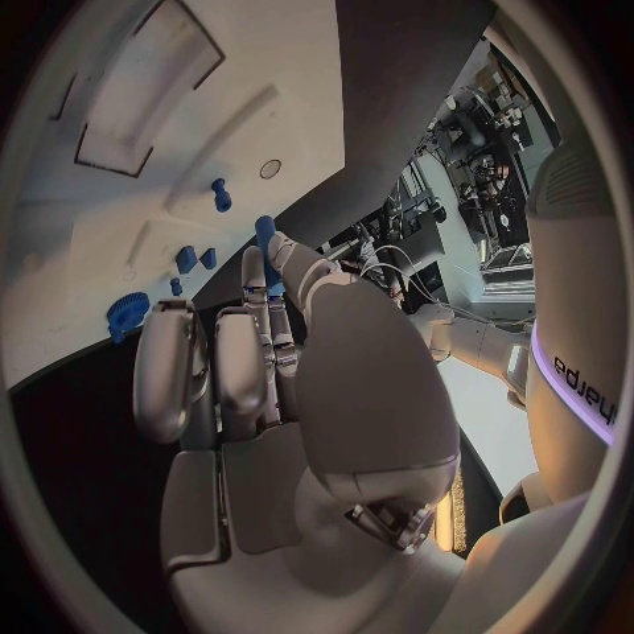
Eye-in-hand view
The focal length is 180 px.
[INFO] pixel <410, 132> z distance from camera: 199mm
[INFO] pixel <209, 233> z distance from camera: 173mm
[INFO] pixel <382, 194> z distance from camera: 462mm
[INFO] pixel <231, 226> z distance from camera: 195mm
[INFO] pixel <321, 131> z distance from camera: 138mm
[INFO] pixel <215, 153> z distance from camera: 94mm
